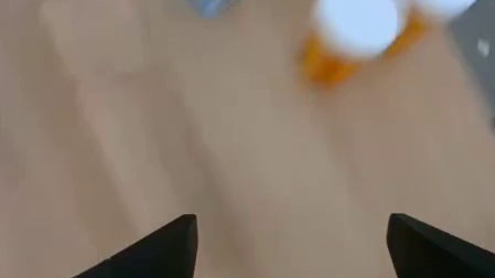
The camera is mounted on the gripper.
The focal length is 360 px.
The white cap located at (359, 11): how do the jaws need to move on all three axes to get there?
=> right: 3.8 cm; up: 6.5 cm; forward: 9.0 cm
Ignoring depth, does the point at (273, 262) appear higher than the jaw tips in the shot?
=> no
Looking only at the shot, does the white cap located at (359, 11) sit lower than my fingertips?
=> no
